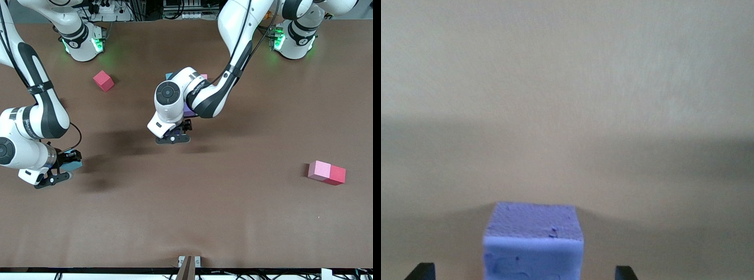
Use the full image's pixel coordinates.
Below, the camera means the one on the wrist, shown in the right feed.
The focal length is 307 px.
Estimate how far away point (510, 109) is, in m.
0.22
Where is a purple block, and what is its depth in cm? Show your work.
Pixel: (531, 266)
Edge pixels: (483, 264), (581, 267)
Apparent size = √((581 − 483)² + (267 − 264)²) = 98 px
Real size ≈ 5.4 cm
Depth = focal length × real size / apparent size = 307 × 5.4 / 98 = 16.9 cm
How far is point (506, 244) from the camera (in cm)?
16.7
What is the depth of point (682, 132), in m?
0.22
